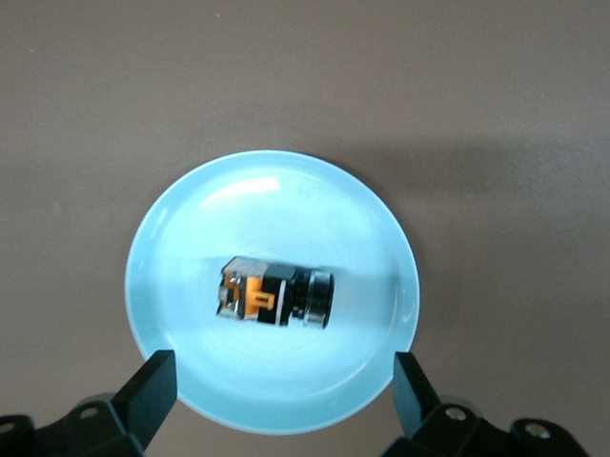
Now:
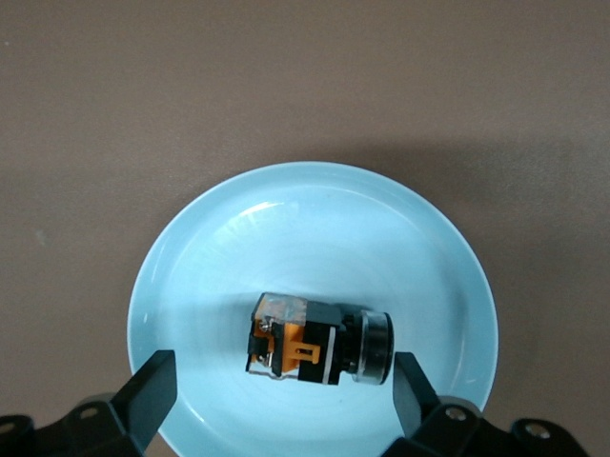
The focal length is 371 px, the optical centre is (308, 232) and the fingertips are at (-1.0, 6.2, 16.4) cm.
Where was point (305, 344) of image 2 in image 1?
[262, 293]
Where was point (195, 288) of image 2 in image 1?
[181, 251]
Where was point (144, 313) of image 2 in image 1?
[139, 271]
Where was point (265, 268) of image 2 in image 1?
[237, 236]
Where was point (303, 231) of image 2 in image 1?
[269, 207]
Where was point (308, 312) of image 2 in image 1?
[267, 270]
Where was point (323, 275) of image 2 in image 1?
[285, 244]
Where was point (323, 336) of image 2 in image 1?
[276, 287]
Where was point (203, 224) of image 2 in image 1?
[187, 199]
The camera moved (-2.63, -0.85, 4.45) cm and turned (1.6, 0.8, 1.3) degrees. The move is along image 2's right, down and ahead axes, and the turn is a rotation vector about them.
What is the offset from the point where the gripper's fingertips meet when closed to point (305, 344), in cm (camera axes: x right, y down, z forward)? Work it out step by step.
In image 1: (262, 293)
Lens distortion: small
Corrected for the turn = (262, 293) rotated by (-1.6, -0.8, -1.3) degrees = (258, 305)
Shift in x = 258 - 305 = -47 px
Pixels from centre = 258 - 308 = -50 px
Depth = (focal length × move right - pixels from centre × move ahead) / shift = (371 × (-2.63) - (-50) × 4.45) / (-47) = (-975.73 - (-222.5)) / (-47) = -753.23 / (-47) = 16.0 cm
Right of the camera = (x - centre x) × depth / focal length = (305 - 308) × 16.0 / 371 = -0.1 cm
Down from the camera = (y - centre y) × depth / focal length = (344 - 232) × 16.0 / 371 = 4.8 cm
Offset = (right, down, depth) - fingertips = (-0.1, 4.8, 16.0) - (-1.0, 6.2, 16.4) = (0.9, -1.4, -0.4) cm
Between the fingers? maybe
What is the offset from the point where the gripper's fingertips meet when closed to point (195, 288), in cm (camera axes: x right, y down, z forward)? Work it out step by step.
In image 1: (181, 251)
Lens distortion: small
Corrected for the turn = (181, 251) rotated by (-1.6, -0.8, -1.3) degrees = (176, 264)
Shift in y = 264 - 288 = -24 px
Pixels from centre = 264 - 232 = 32 px
Depth = (focal length × move down - pixels from centre × move ahead) / shift = (371 × (-0.85) - 32 × 4.45) / (-24) = (-315.35 - 142.4) / (-24) = -457.75 / (-24) = 19.1 cm
Right of the camera = (x - centre x) × depth / focal length = (195 - 308) × 19.1 / 371 = -5.8 cm
Down from the camera = (y - centre y) × depth / focal length = (288 - 232) × 19.1 / 371 = 2.9 cm
Offset = (right, down, depth) - fingertips = (-5.8, 2.9, 19.1) - (-1.0, 6.2, 16.4) = (-4.8, -3.3, 2.7) cm
Between the fingers? no
